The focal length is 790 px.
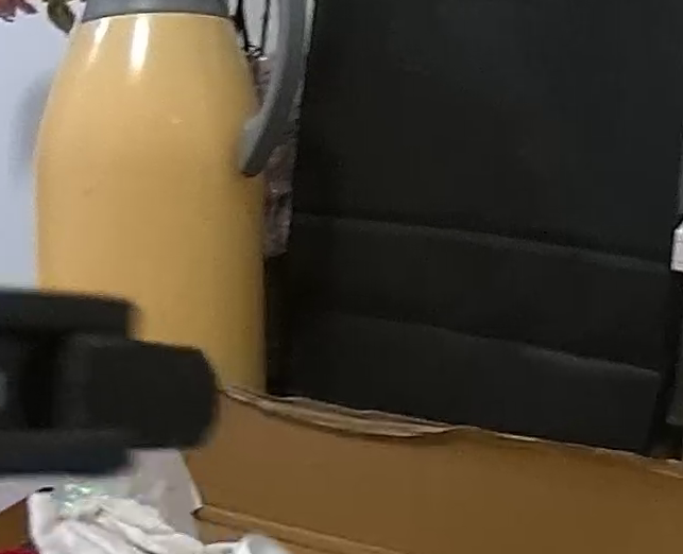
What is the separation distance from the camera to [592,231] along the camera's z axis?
0.435 meters

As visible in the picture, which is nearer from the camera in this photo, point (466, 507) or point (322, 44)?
point (466, 507)

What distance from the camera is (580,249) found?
44.1 cm

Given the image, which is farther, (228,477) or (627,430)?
(627,430)

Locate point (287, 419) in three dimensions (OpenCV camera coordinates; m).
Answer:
(-0.024, 0.061, 0.337)

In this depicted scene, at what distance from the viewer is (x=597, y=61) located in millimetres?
424

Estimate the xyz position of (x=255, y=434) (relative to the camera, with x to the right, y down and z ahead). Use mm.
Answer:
(-39, 69, 347)

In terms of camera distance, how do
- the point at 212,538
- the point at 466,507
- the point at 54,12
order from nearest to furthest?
the point at 466,507 < the point at 212,538 < the point at 54,12

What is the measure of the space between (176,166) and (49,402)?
1.152ft

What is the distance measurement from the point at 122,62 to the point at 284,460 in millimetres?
237

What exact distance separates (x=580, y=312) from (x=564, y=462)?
17.3 centimetres

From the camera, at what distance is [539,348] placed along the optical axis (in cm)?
45.8

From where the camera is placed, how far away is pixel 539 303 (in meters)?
0.456

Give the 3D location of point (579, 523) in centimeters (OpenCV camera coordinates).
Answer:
(9.3, 9.5, 28.7)

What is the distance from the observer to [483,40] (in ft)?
1.525

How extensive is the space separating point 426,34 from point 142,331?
0.250m

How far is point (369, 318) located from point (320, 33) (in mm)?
200

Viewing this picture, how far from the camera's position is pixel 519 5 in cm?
45.0

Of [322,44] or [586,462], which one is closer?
[586,462]

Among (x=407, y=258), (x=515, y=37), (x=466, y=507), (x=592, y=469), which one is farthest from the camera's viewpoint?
(x=407, y=258)

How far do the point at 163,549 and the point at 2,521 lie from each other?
9.6 centimetres

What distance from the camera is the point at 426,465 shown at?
0.312 metres

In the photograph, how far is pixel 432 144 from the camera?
1.606 feet
